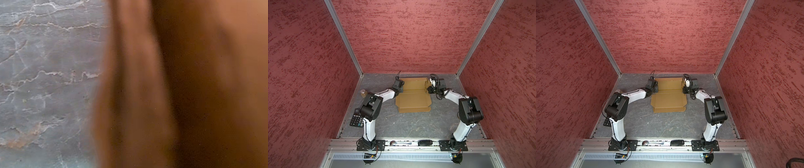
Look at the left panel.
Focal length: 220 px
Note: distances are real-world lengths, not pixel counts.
distance from the spot at [81, 126] to the spot at [35, 28]: 0.086 m.
line length the spot at [3, 56] to the spot at [77, 131]: 0.084 m.
estimated depth of the spot at [77, 131]: 0.170 m.
camera range to the spot at [25, 131]: 0.166 m.
depth of the spot at [81, 126]: 0.171 m.
